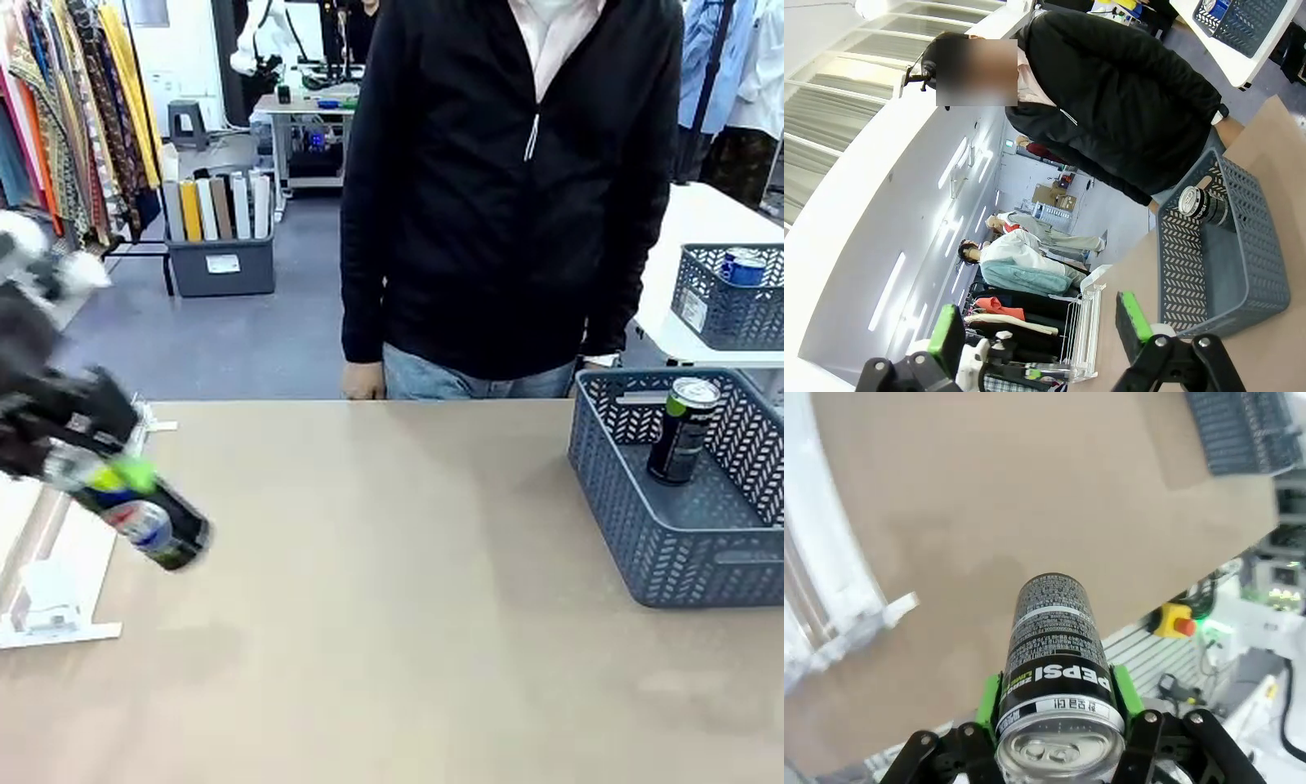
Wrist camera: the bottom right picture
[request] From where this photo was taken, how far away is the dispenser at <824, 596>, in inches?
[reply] 10.3 in
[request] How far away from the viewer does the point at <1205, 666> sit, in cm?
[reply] 77.6 cm
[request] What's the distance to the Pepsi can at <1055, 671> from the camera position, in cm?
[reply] 11.6 cm
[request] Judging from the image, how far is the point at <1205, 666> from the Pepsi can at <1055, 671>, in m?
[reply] 0.818 m
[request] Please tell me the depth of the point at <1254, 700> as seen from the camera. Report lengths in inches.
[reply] 32.4 in
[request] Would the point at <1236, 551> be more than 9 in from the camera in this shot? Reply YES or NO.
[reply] YES
